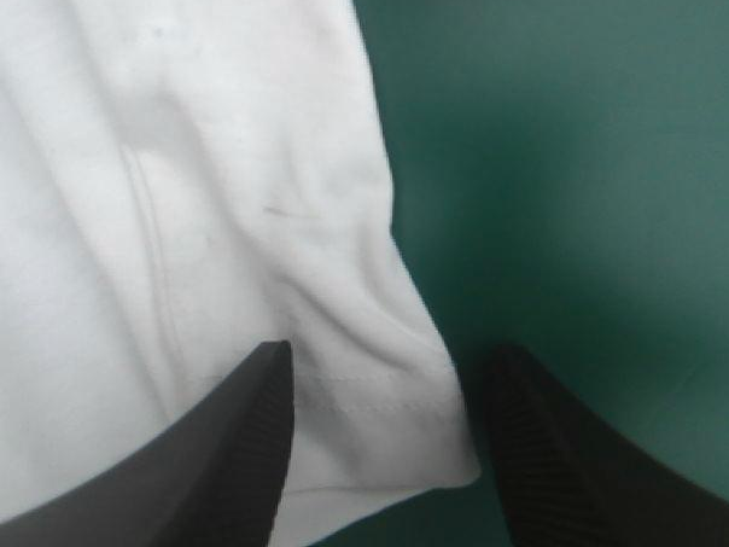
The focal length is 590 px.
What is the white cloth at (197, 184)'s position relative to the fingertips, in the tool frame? 1.5 inches to the left, 1.6 inches up, 0.4 inches forward.
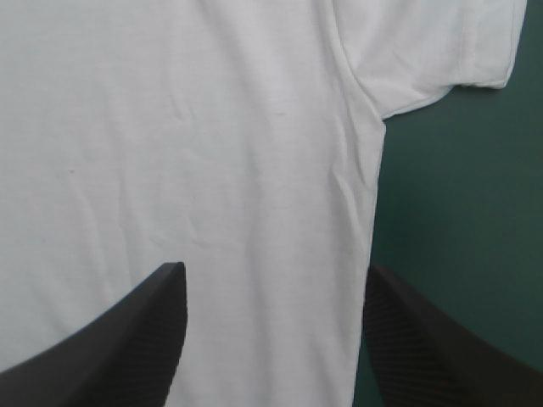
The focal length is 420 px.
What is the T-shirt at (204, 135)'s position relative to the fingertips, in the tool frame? 1.7 inches to the left, 0.4 inches up, 5.8 inches forward.
